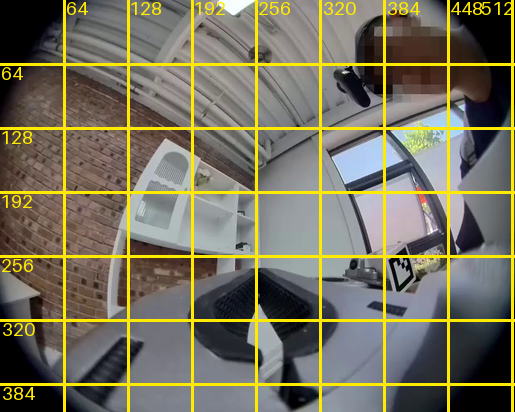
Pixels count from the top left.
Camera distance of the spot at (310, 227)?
116 cm
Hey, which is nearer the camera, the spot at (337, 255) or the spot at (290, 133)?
the spot at (337, 255)
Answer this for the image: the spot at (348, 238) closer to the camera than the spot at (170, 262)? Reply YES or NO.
NO
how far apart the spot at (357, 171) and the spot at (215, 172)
170 cm
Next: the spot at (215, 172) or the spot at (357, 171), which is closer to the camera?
the spot at (215, 172)
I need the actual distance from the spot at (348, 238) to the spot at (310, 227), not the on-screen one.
37 cm
